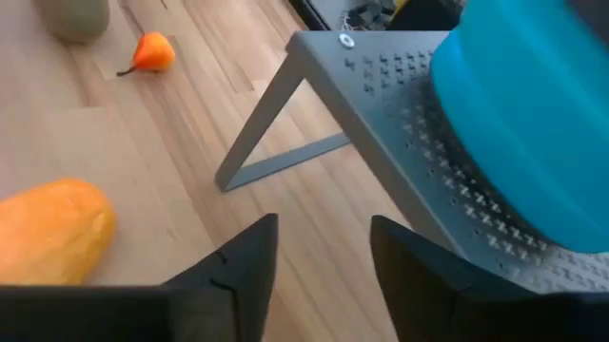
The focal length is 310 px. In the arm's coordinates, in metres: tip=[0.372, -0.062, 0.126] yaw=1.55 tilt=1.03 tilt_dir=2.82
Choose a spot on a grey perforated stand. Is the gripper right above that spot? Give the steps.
Grey perforated stand: at (368, 80)
Spot straight below the gripper: (224, 304)
Offset right in the picture ≈ 0.018 m
Offset up in the picture ≈ 0.074 m
Picture right, in the arm's axes = (cos(yaw), sin(yaw)) = (cos(1.55), sin(1.55)) = (0.021, 1.000)
Picture up, in the arm's axes = (-sin(yaw), cos(yaw)) = (-1.000, 0.021)
Move = offset right · picture right + offset up · picture up = 0.018 · (0.021, 1.000) + 0.074 · (-1.000, 0.021) = (-0.074, 0.020) m
Target = tip + move = (0.372, -0.062) + (-0.074, 0.020) = (0.298, -0.042) m
Length of the move = √((-0.074)² + 0.020²) = 0.077 m
Lined up (within 0.02 m)? 0.077 ≥ 0.02, so no
